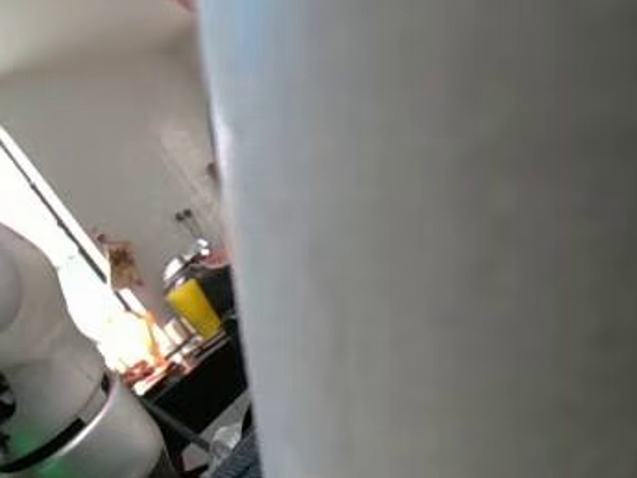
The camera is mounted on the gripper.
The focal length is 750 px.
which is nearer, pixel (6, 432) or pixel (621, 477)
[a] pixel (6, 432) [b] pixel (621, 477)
[b]
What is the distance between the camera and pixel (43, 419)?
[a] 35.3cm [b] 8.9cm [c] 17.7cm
[a]
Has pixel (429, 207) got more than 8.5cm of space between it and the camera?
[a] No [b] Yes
[a]
